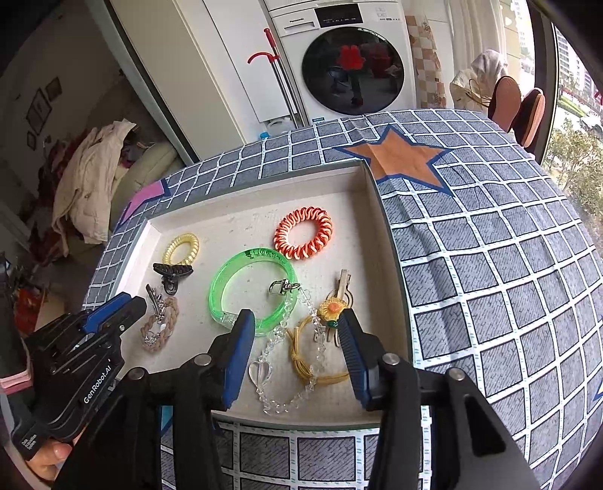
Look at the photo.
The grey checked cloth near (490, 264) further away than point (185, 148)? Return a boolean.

false

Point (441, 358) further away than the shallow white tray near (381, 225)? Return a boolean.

false

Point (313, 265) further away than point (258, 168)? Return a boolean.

false

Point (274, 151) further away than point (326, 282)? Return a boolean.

true

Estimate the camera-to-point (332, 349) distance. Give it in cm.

14.7

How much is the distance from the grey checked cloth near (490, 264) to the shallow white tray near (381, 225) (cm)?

10.3

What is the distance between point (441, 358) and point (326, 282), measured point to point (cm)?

10.3

